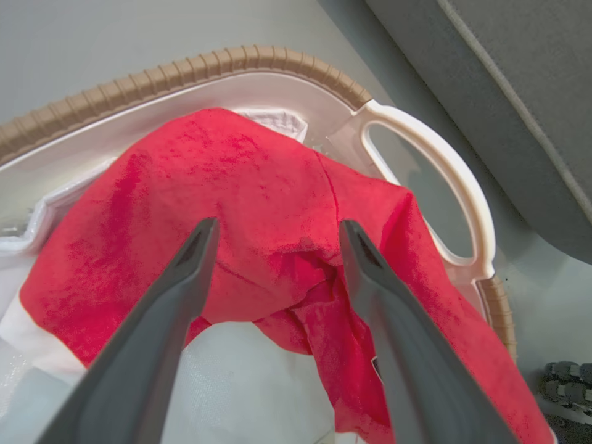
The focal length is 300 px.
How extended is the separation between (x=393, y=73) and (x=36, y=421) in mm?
469

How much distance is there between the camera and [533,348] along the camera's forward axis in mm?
393

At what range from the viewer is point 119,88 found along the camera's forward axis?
0.368 ft

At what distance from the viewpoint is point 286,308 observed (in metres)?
0.178

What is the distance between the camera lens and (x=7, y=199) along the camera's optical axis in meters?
0.109

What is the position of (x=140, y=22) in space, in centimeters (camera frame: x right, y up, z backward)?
(-15.3, 19.8, -27.5)

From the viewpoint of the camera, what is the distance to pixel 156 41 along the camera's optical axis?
277 mm

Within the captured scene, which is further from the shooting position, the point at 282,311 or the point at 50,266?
the point at 282,311

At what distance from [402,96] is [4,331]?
17.13 inches

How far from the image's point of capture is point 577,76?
0.786 ft

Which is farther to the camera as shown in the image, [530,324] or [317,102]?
[530,324]

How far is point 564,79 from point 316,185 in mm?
250

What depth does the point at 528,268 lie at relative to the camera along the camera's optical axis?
418mm

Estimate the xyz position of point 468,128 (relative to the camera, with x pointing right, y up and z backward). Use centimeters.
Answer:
(19.6, 10.6, -35.1)

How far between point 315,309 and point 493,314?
0.314 ft

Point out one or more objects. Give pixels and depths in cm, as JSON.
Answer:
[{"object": "red clothing", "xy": [257, 172], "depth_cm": 13.7}]

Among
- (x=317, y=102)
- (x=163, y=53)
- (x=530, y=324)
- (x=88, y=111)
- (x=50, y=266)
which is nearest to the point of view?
(x=88, y=111)

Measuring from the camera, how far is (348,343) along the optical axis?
0.180m
